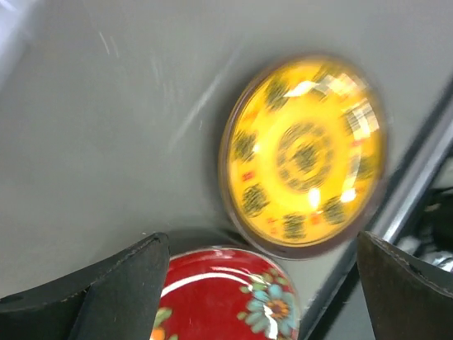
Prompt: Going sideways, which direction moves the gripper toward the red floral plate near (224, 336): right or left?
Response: left

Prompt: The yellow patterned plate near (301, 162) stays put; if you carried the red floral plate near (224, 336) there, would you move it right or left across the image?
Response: right

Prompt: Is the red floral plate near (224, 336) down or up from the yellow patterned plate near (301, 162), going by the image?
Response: down

